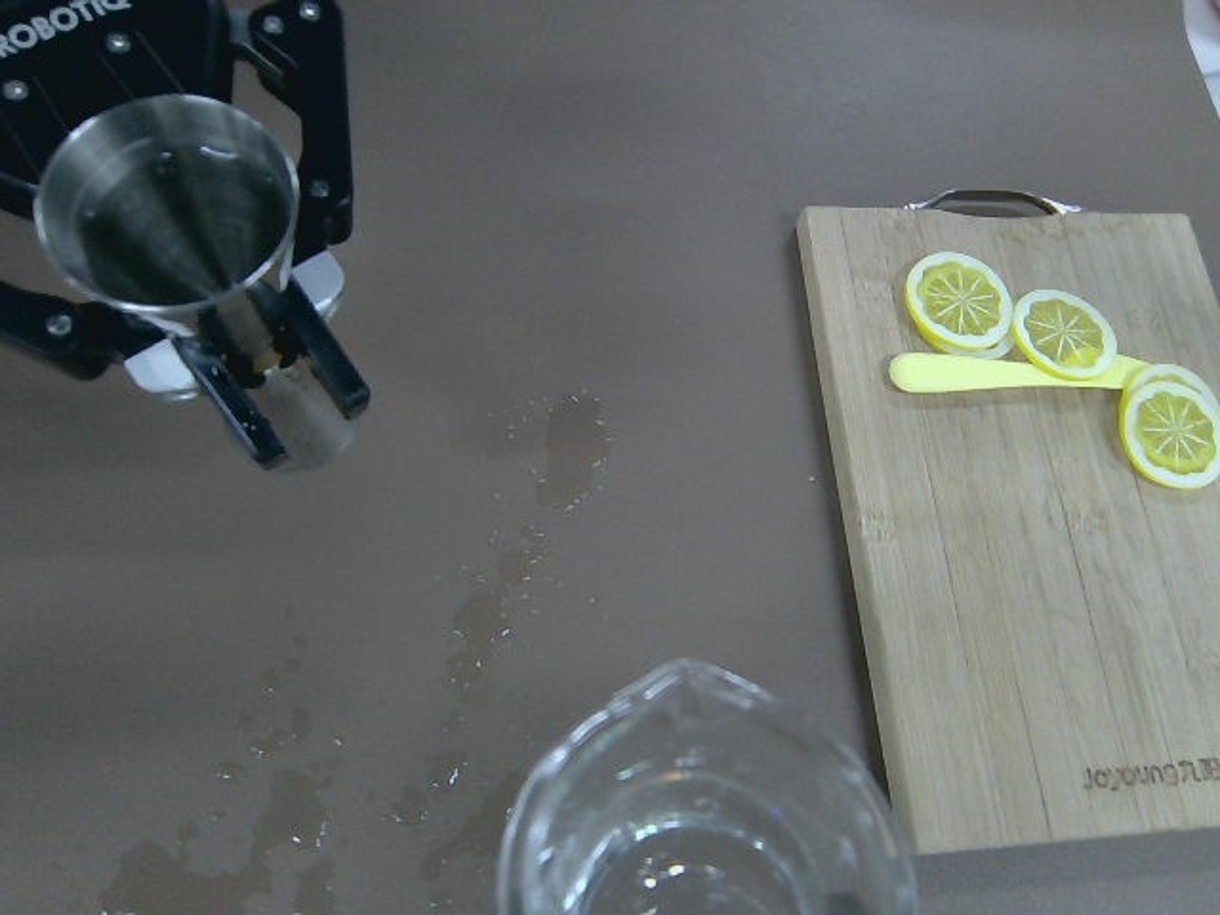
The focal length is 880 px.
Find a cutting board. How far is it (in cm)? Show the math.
Position in the image: (1039, 586)
Edge pixels: (1004, 221), (1062, 839)
Apparent span = √((1062 − 1004)² + (839 − 221)²) = 621 px
Physical span ≈ 32.4 cm
Distance from the camera = focal length × physical span ÷ apparent span = 880 × 32.4 ÷ 621 = 45.9 cm
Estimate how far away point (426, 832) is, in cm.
36.8
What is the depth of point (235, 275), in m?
0.201
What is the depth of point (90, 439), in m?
0.408
